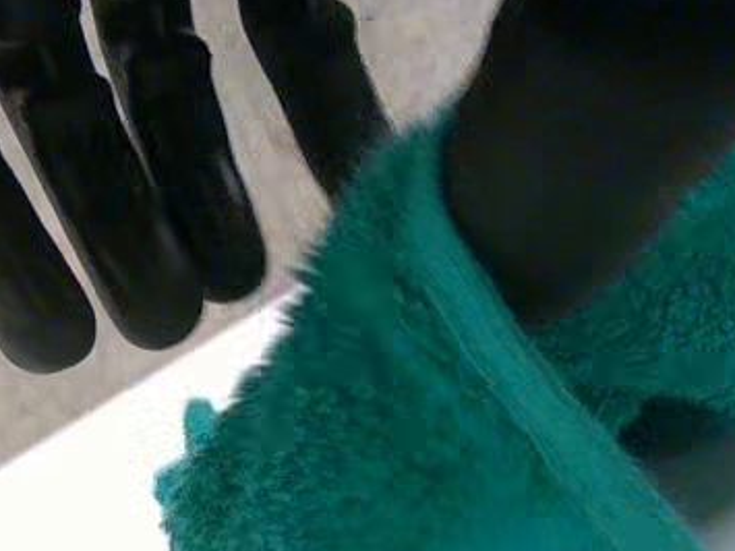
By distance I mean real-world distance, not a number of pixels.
What is the direct line distance between point (135, 491) and point (27, 440)?
About 23.4 cm.

How far off is point (226, 359) from point (206, 340)?
Best guess: 7.9 cm.

Is it point (206, 340) or point (65, 479) that's closer to the camera?
I'd say point (65, 479).

Point (135, 491) vs point (226, 359), which is nearer the lens?
Point (135, 491) is nearer the lens.

point (69, 471) or point (27, 440) nearer to camera
Point (69, 471) is nearer the lens.

i need the depth for point (152, 433)
About 50.5 cm.

What is the true 3D distance from point (152, 433) to point (69, 471)?
Just about 6.5 cm.

